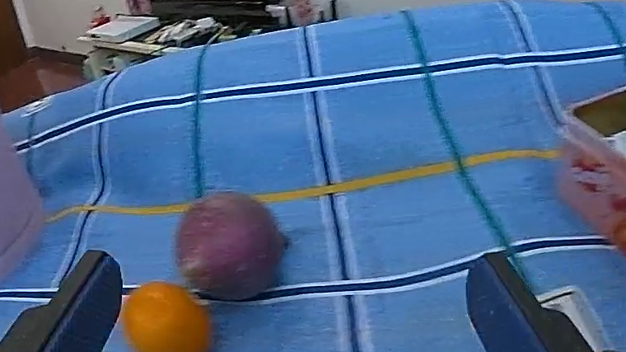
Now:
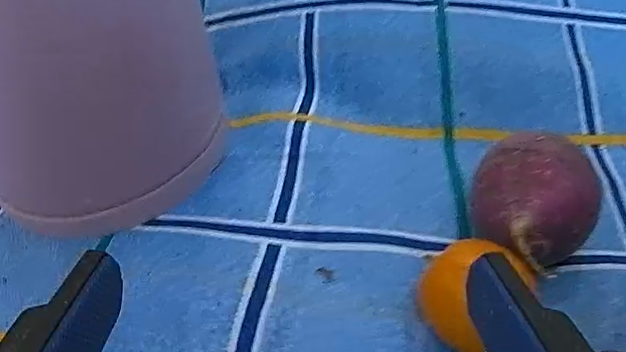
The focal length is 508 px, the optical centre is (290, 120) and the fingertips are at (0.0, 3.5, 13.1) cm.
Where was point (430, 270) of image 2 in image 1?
[124, 308]
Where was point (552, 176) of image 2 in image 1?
[212, 227]
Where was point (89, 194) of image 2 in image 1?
out of view
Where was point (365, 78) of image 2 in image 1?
[140, 169]
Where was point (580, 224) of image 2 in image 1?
[246, 262]
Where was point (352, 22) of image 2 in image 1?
[130, 125]
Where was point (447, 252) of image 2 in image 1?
[136, 292]
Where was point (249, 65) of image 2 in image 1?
[61, 172]
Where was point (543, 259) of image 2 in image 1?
[215, 294]
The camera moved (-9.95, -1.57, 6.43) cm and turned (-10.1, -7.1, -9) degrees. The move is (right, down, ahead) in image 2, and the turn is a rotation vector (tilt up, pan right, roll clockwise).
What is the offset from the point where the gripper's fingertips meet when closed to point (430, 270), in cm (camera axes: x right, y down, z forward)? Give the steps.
Match in image 1: (124, 308)
Lens distortion: too large to triangulate
Depth ≈ 15.4 cm
Right of the camera ≈ 4.5 cm
Down from the camera ≈ 4.8 cm
Offset = (right, down, depth) − fingertips = (4.5, 4.8, 15.4) − (0.0, 3.5, 13.1) = (4.5, 1.3, 2.3) cm
Between the fingers? no
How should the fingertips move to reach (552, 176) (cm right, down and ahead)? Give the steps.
Match in image 1: (212, 227)
Lens distortion: too large to triangulate
Depth ≈ 15.8 cm
Right of the camera ≈ 9.0 cm
Down from the camera ≈ 1.9 cm
Offset = (right, down, depth) − fingertips = (9.0, 1.9, 15.8) − (0.0, 3.5, 13.1) = (9.0, -1.6, 2.7) cm
Between the fingers? no
